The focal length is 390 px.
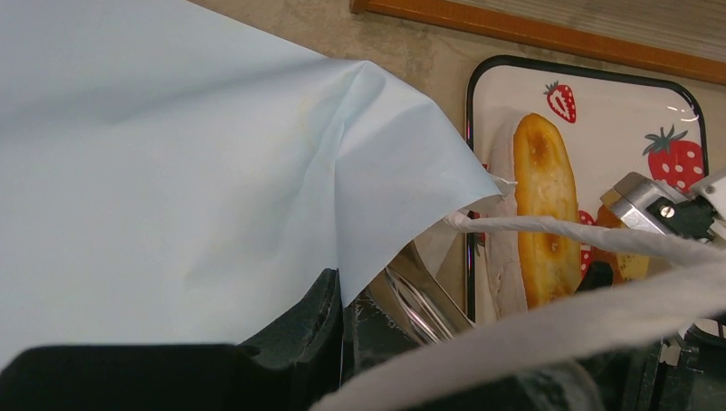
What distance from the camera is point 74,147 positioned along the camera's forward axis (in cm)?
25.2

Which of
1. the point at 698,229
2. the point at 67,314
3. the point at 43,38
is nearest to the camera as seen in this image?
the point at 698,229

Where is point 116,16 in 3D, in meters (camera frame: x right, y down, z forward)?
(-0.173, -0.132, 0.273)

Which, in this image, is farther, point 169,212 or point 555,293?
point 555,293

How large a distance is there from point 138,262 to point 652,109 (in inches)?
19.07

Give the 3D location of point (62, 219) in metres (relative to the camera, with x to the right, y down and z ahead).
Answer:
(-0.192, 0.009, 0.247)

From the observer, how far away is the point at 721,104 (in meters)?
0.423

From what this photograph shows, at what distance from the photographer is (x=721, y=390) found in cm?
17.5

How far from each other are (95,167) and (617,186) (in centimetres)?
31.3

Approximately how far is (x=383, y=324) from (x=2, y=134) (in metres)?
0.297

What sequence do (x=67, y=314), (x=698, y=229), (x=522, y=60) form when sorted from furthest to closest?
(x=522, y=60) > (x=67, y=314) > (x=698, y=229)

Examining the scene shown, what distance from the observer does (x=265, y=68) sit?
27.9 centimetres

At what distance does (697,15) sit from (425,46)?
13.12 inches

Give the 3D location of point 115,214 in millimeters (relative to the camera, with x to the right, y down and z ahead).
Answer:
(-160, 6, 250)

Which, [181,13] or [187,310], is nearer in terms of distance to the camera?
[187,310]

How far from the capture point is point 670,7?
1.396 feet

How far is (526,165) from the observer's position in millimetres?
306

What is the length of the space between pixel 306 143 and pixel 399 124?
0.327 ft

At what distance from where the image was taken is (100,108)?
25.9 centimetres

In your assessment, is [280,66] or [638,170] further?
[638,170]

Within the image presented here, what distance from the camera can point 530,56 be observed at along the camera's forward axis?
0.377m

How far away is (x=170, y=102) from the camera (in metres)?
0.259
